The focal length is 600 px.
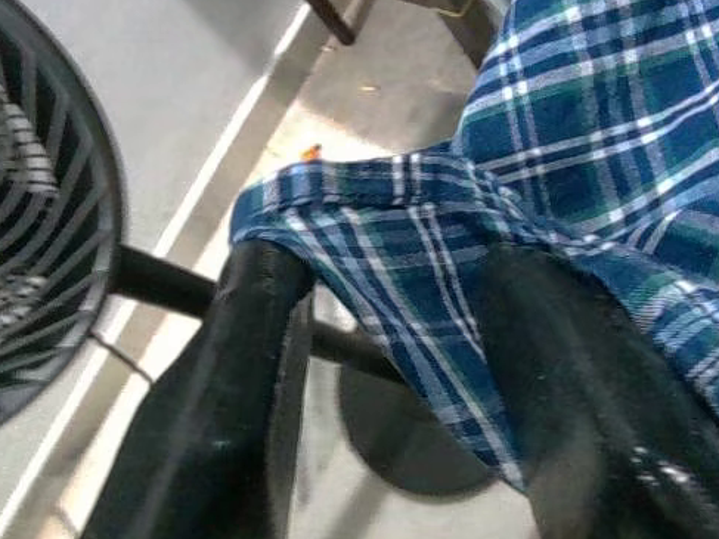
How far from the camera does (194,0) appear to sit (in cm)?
94.1

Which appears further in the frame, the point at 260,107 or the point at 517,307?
the point at 260,107

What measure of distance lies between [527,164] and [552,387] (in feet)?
0.207

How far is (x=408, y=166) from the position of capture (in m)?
0.103

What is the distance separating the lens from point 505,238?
0.100 meters

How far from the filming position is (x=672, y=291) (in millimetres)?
76

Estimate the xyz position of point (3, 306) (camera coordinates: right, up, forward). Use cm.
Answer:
(-19.0, -2.0, 32.0)

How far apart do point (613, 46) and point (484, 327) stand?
72 millimetres

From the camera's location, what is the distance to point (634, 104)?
0.120m

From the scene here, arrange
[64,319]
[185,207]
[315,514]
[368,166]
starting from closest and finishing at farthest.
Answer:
[368,166], [64,319], [315,514], [185,207]

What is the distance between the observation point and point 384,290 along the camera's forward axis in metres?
0.099

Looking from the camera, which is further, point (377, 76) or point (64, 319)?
point (377, 76)

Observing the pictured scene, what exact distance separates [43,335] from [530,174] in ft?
0.957

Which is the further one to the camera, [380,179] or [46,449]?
[46,449]

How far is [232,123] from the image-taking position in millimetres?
1087

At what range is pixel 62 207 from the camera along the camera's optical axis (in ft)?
0.997

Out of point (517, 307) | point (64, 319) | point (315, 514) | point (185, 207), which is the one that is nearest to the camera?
point (517, 307)

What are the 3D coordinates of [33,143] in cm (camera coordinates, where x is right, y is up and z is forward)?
(-16.3, 6.3, 29.4)

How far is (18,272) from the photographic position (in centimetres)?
31.6

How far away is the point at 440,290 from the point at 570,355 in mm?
36

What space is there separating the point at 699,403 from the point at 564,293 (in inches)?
0.75

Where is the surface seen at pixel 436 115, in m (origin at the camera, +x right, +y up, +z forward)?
(0.126, 0.252, 0.962)

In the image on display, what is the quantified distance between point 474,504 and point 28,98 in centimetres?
72.9
